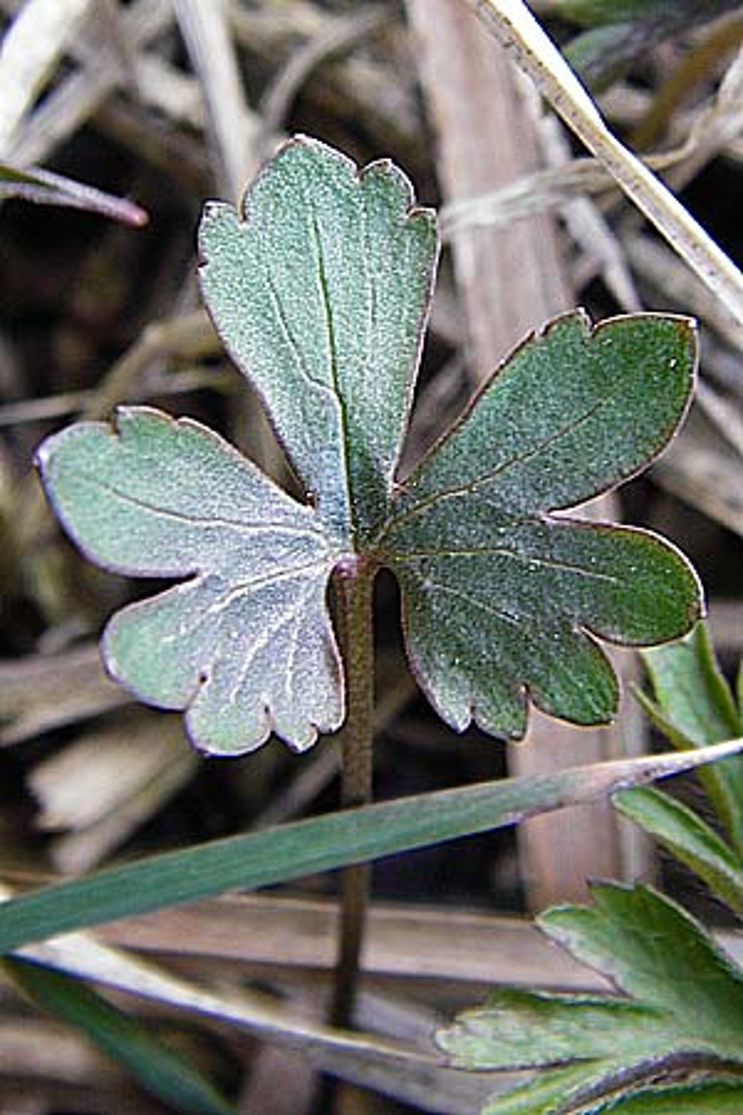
Q: Tell me the distance from the camera to the plant stem located at <355, 771>.
A: 11.0 centimetres
